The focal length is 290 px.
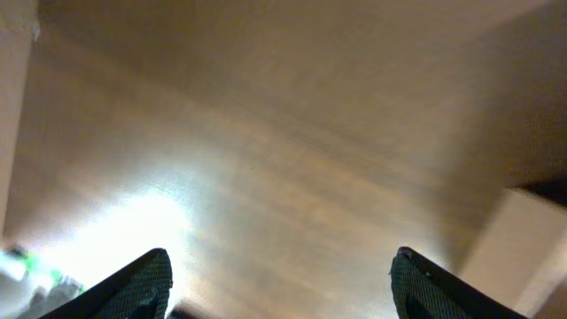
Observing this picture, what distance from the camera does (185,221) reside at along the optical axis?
1.375 ft

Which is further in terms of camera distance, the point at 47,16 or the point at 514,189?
the point at 47,16

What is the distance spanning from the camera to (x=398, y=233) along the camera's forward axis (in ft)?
1.141

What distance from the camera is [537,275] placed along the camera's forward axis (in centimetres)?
31.9

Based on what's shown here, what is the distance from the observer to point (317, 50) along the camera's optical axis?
33.4 cm

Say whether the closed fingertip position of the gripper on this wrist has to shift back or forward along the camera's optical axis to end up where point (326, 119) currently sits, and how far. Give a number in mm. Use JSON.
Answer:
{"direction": "forward", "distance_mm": 250}

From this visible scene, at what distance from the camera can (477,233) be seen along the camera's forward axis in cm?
32.6

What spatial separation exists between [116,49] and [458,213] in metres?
0.490

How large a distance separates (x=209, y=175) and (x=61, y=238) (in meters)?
0.316

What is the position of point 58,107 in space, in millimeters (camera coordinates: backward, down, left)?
(-441, -81, 351)

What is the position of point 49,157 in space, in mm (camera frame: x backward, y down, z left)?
(-463, -5, 384)

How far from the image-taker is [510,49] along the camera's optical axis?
0.948ft

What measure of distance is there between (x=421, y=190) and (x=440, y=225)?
0.154 feet

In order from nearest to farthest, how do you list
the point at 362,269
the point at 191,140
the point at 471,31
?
the point at 471,31 < the point at 362,269 < the point at 191,140

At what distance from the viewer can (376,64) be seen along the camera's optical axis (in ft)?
1.053

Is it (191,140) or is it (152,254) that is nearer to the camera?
(152,254)

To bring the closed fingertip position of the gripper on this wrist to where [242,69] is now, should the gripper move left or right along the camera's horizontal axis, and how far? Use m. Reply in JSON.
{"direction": "left", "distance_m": 0.053}

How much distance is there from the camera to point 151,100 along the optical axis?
398mm

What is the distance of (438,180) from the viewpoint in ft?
1.070

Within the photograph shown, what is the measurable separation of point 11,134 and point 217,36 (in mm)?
404

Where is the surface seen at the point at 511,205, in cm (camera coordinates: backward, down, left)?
(-31.3, 4.9, -24.9)

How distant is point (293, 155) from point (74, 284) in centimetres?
46.3

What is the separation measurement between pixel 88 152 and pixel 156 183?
4.99 inches

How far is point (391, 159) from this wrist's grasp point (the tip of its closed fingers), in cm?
27.2

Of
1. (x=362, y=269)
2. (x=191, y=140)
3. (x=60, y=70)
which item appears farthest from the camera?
(x=60, y=70)

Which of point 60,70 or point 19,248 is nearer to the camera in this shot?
point 60,70

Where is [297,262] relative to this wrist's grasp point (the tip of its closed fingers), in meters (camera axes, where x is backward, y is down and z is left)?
(-0.292, 0.104, -0.017)
